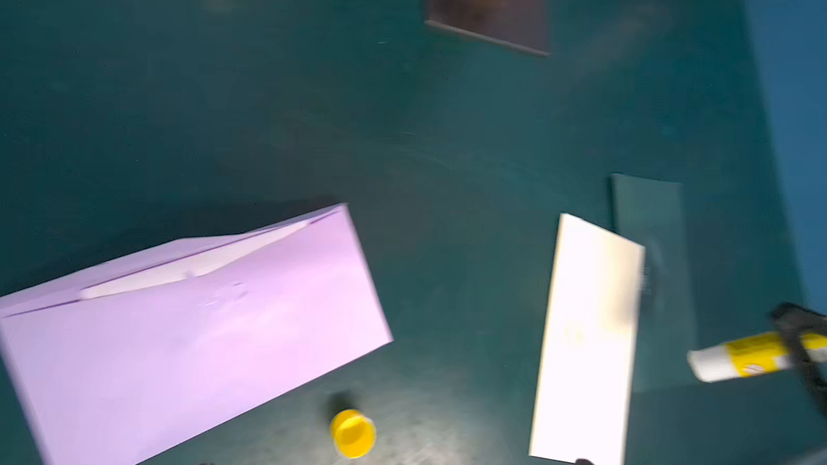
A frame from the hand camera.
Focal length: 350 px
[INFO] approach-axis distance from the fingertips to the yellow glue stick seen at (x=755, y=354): 144 millimeters
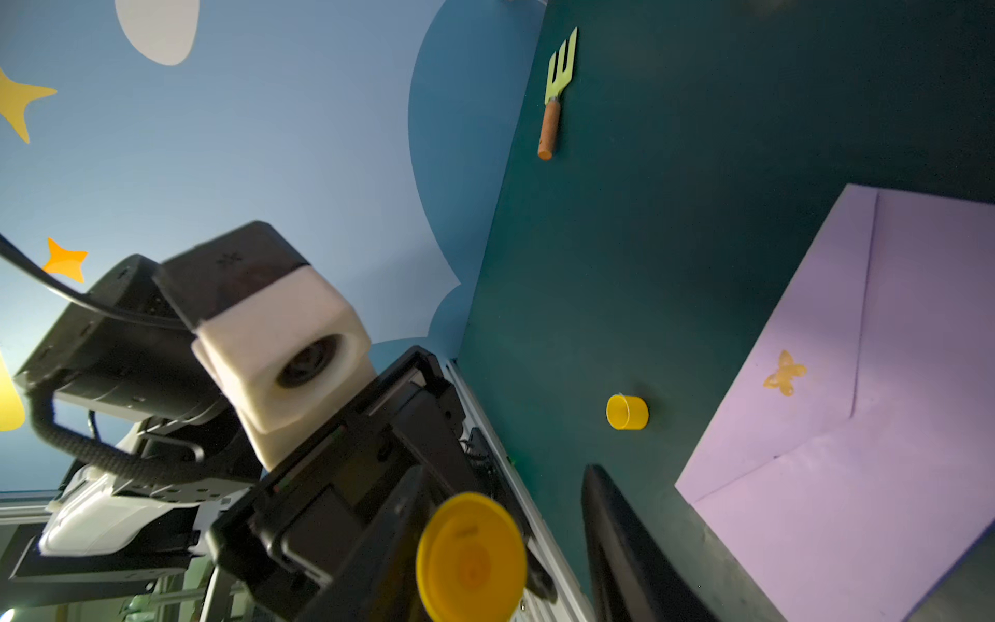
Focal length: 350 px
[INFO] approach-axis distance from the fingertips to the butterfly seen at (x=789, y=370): 112 millimeters
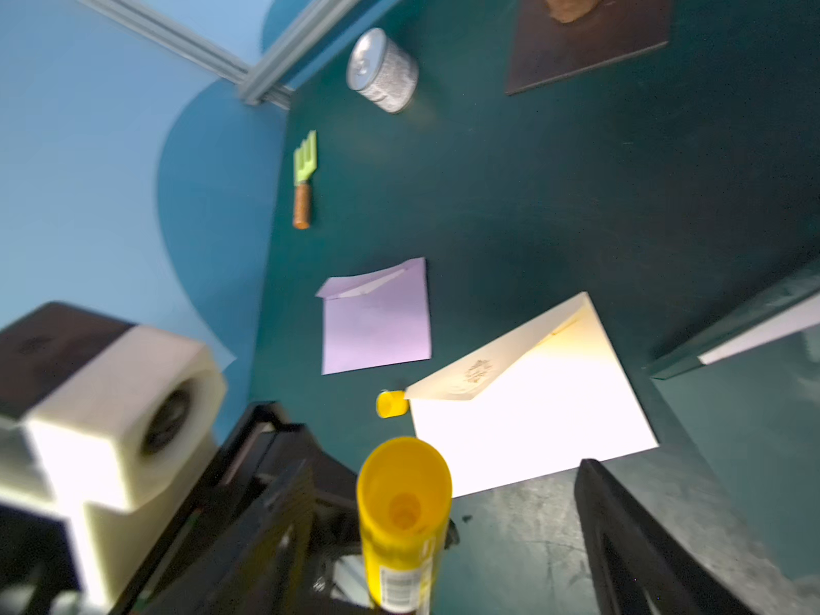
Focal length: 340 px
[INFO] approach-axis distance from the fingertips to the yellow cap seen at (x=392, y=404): 230 millimeters
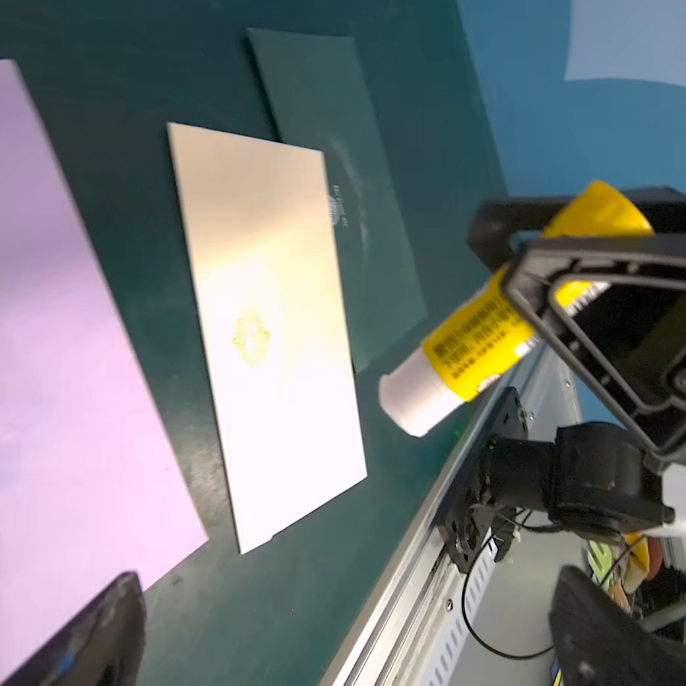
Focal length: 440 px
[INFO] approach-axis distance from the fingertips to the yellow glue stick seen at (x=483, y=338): 66 millimeters
